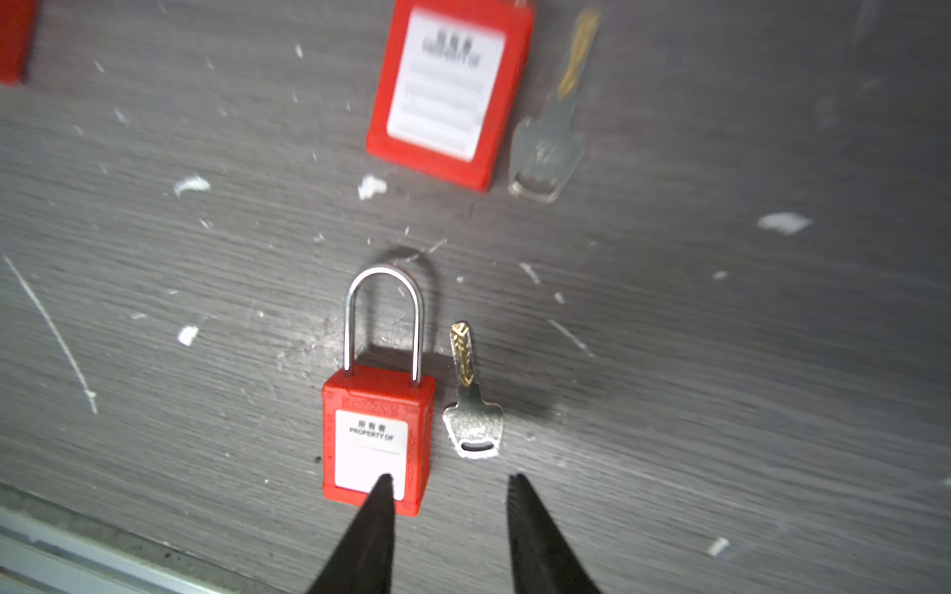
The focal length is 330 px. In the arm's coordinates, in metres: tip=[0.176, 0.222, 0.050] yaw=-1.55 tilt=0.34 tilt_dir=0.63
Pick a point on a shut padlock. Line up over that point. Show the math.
Shut padlock: pixel (378, 436)
Where the gripper would land: (471, 413)
Gap right in the image ~ -0.031 m
Gap up in the image ~ 0.000 m
Image right, in the arm's axes = (cos(yaw), sin(yaw)) = (cos(-1.55), sin(-1.55)) = (0.021, -1.000)
Image up, in the arm's axes = (-sin(yaw), cos(yaw)) = (1.000, 0.021)
Move = gap right * image right + gap up * image up = -0.031 * (0.021, -1.000) + 0.000 * (1.000, 0.021) = (-0.001, 0.031) m
Target = tip + move = (0.176, 0.222) + (-0.001, 0.031) = (0.175, 0.253) m
Length of the move = sqrt((-0.001)**2 + 0.031**2) = 0.031 m
Lined up before the move (within 0.02 m)? 0.031 >= 0.02, so no
